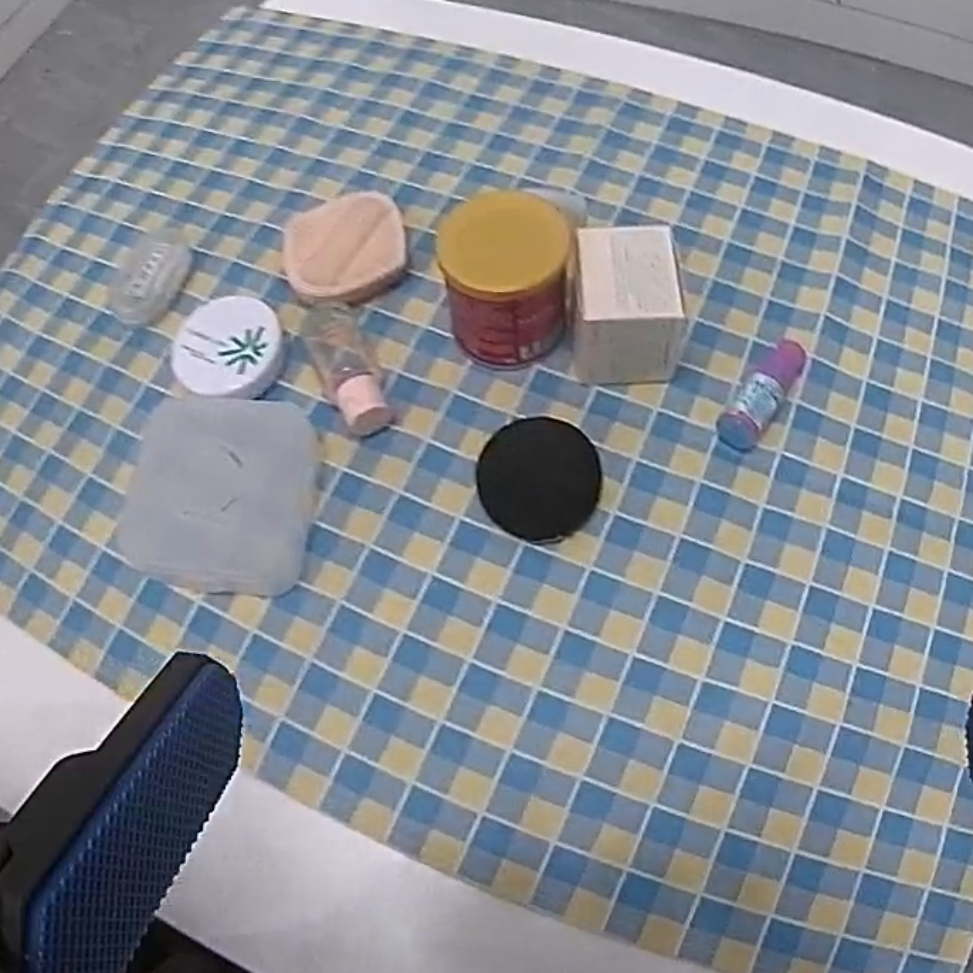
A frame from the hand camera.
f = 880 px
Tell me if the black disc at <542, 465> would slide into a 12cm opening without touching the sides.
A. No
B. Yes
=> B.
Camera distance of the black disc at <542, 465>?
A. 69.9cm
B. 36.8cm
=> B.
